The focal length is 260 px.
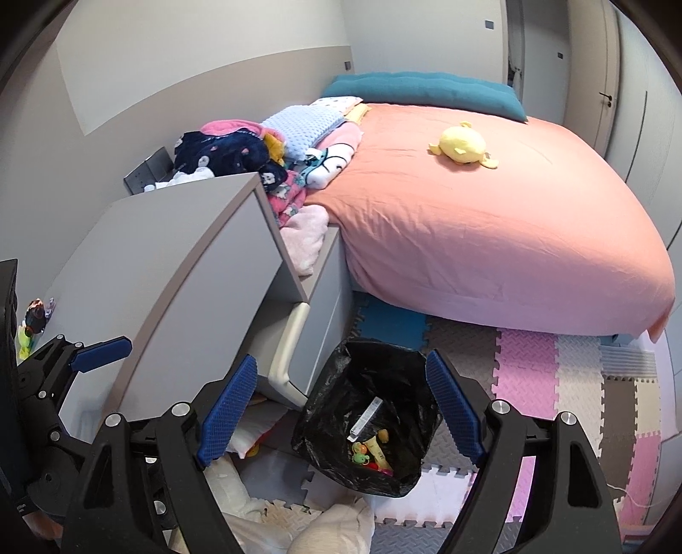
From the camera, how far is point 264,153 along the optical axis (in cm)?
55.3

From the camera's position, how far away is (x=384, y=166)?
82.5 centimetres

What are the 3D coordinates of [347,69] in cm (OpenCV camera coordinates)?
(5.9, -202.3, 180.8)

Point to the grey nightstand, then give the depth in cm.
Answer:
[183,256], 24.8 cm

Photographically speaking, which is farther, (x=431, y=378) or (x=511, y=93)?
(x=511, y=93)

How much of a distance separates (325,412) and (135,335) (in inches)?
22.63

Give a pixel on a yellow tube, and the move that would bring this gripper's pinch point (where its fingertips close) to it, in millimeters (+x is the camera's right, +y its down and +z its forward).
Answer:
(377, 451), offset (110, 458, 541)

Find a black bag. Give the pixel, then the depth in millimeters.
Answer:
(383, 366), 718 millimeters

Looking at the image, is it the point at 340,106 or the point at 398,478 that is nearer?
the point at 398,478

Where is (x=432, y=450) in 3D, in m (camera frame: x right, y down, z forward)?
(0.289, 0.514, 0.669)

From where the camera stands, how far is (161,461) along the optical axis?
4.7cm

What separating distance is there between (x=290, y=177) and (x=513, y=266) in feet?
2.23

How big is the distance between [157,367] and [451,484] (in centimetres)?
84.1

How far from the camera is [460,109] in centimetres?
127.0

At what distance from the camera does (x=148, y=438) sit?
5.8cm

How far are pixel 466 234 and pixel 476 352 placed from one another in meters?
0.46

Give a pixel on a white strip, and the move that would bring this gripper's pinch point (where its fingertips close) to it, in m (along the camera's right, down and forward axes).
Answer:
[364,419], offset (0.074, 0.381, 0.618)

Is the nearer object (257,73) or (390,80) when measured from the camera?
(257,73)

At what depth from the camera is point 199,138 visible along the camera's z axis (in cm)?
55.0

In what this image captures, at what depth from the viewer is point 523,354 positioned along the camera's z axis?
0.79 meters

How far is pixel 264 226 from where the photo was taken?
1.279ft
